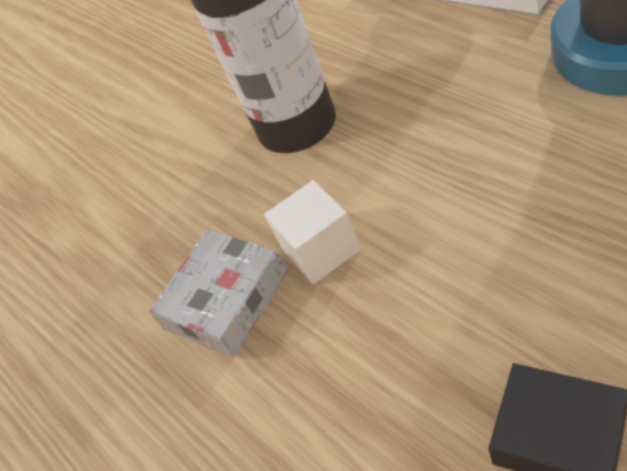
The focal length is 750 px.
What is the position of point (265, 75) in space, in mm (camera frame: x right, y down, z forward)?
(-38, -128, 596)

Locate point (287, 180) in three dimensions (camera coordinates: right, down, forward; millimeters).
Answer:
(-22, -47, 646)

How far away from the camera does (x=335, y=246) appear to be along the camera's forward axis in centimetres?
55.9

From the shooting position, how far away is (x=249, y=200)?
645mm

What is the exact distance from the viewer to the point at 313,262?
0.556 m

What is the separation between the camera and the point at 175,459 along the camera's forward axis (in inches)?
20.30

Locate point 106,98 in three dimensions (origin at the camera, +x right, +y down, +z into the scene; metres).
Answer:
(-0.219, -0.145, 0.797)

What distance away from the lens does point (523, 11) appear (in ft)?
2.264

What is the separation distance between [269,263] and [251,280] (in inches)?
0.75

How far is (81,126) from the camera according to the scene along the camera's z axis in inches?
30.67

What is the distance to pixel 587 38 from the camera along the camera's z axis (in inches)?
23.49

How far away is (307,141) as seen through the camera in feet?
2.155

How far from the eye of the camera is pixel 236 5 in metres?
0.545
